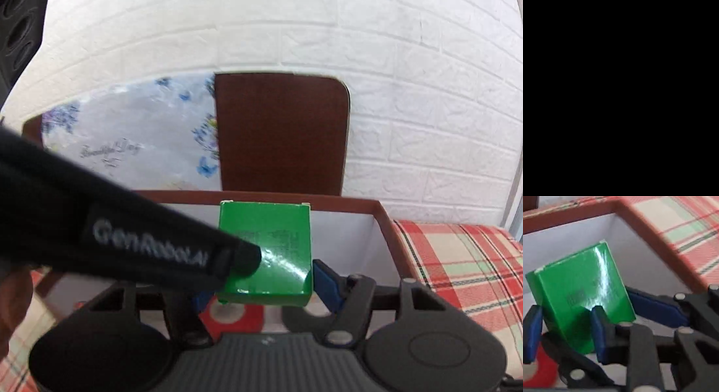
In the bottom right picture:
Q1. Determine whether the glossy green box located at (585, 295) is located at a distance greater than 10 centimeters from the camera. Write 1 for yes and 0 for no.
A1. 1

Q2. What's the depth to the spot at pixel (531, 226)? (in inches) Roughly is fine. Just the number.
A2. 9

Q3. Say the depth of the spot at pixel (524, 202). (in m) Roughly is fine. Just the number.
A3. 0.37

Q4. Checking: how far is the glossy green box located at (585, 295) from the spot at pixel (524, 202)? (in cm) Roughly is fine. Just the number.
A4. 28

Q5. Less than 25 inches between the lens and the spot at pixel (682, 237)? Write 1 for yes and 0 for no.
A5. 1

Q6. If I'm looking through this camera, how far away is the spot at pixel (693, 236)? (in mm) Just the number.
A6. 443

